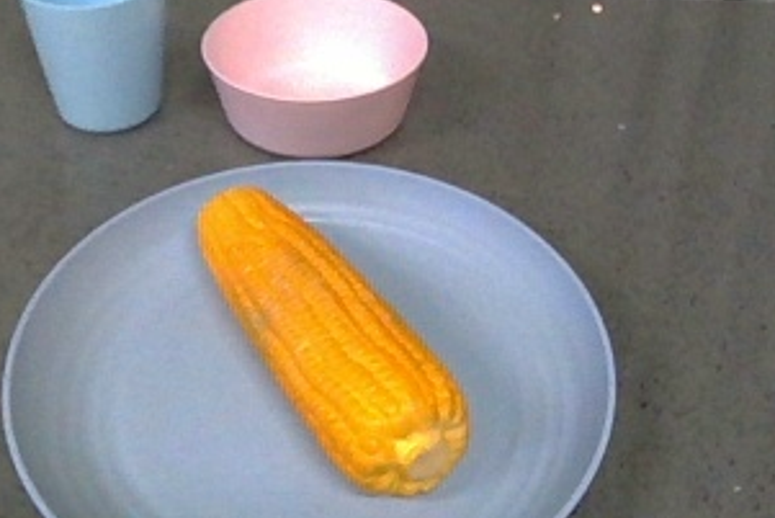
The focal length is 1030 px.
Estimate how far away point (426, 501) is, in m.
0.356
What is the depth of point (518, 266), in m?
0.433
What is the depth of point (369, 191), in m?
0.478
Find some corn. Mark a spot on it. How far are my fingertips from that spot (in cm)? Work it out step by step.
Where the fingertips would meet: pixel (405, 366), depth ≈ 10.0 cm
Corn: pixel (330, 336), depth ≈ 36.1 cm
Ahead = object depth - fingertip depth = 36.1 - 10.0 = 26.1 cm
Right of the fingertips ≈ -0.6 cm
Down from the fingertips ≈ 4.8 cm
Total distance = √(ahead² + right² + down²) = √(26.1² + (-0.6)² + 4.8²) = 26.5 cm
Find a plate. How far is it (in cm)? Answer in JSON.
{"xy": [145, 457], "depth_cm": 37.3}
